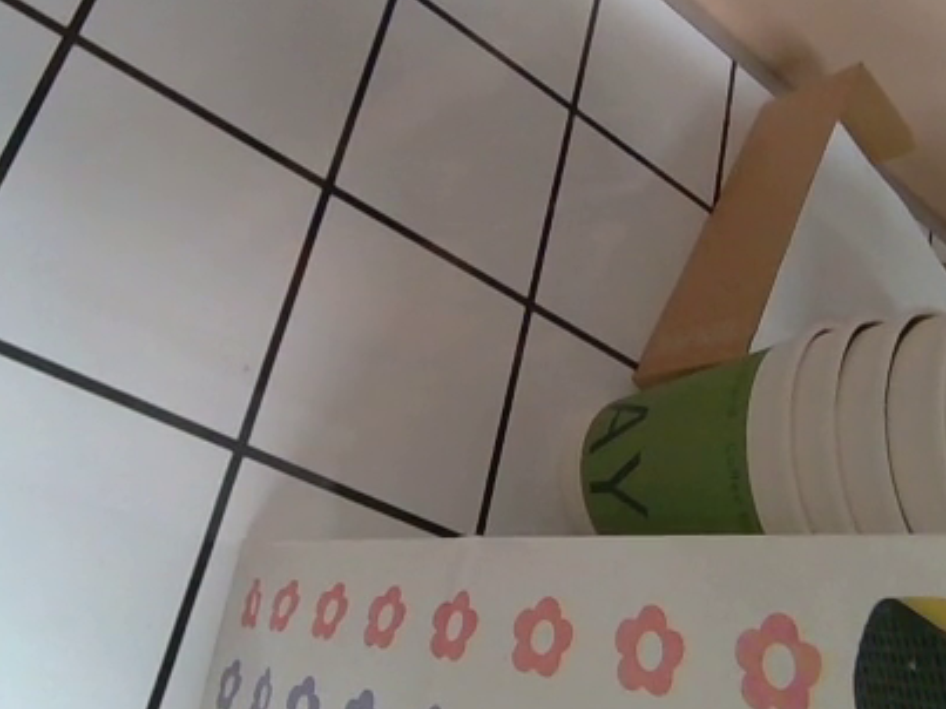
If this photo were printed on thin paper and viewed from the front, which side would the green cup at (686,447) be on, left or right? right
Suppose the green cup at (686,447) stays put and the gripper edges left from the camera's view. Does the gap between them shrink? no
